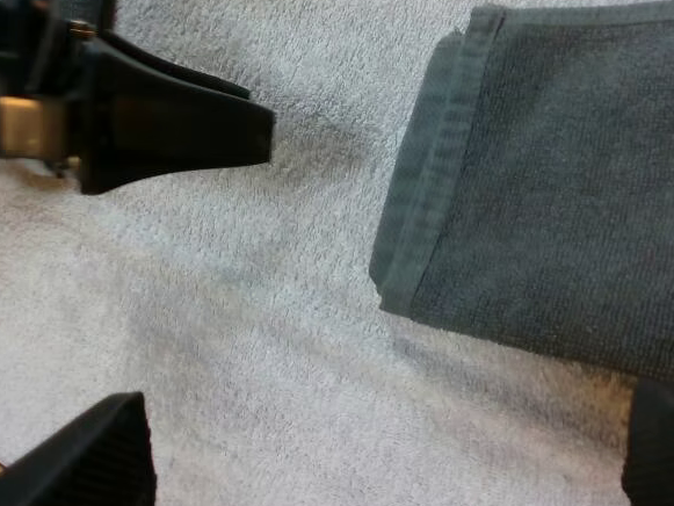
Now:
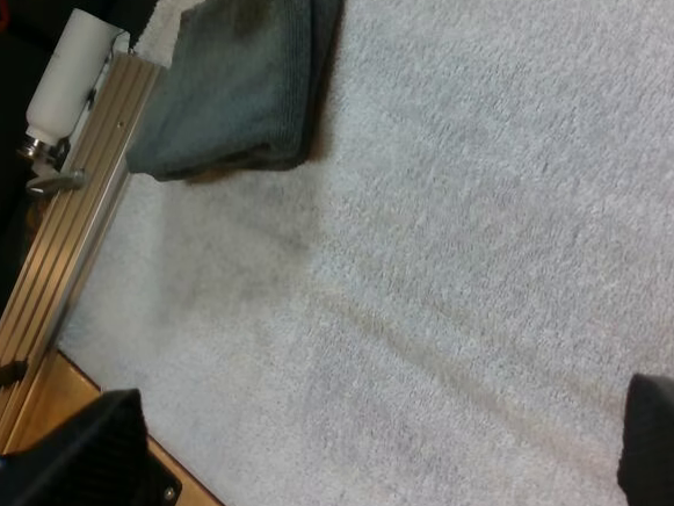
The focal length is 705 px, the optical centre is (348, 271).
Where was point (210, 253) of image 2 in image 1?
[2, 229]
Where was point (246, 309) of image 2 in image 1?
[49, 285]
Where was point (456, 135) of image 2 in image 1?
[251, 79]
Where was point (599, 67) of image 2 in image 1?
[380, 2]
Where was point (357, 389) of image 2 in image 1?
[177, 352]
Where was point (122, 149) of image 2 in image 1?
out of view
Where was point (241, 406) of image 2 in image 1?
[55, 390]
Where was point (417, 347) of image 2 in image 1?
[233, 301]
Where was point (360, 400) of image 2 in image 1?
[181, 364]
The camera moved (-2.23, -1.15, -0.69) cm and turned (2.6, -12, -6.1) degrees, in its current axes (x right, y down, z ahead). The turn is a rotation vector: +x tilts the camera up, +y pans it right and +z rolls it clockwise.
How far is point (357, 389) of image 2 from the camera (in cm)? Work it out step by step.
In image 1: (177, 352)
Lens distortion: small
Without the rotation = (177, 352) rotated by (-2.6, 12, 6.1) degrees = (318, 371)
Parallax in x = 318 - 357 = -39 px
Pixels from centre = 318 - 348 = -30 px
Depth = (focal length * move right - pixels from centre * move ahead) / parallax = (705 * (-2.23) - (-30) * (-0.69)) / (-39) = (-1572.15 - 20.7) / (-39) = -1592.85 / (-39) = 40.8 cm
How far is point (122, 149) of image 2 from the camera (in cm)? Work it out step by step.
In image 1: out of view, so can't triangulate
Depth: about 61.5 cm
